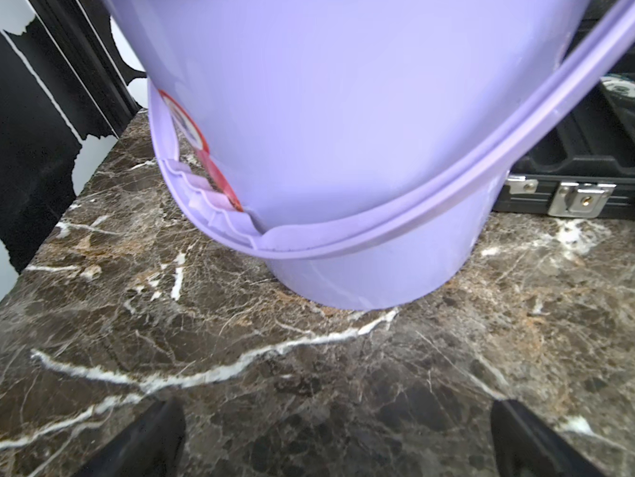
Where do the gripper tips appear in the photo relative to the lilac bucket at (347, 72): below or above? In the photo, the gripper tips are below the lilac bucket at (347, 72).
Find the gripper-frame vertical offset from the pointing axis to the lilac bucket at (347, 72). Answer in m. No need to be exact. Move the gripper 0.09 m up.
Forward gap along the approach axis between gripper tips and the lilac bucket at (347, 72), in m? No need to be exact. Around 0.02 m forward.
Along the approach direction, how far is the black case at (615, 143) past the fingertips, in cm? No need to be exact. 16 cm from the fingertips.
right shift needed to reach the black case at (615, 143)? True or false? True.
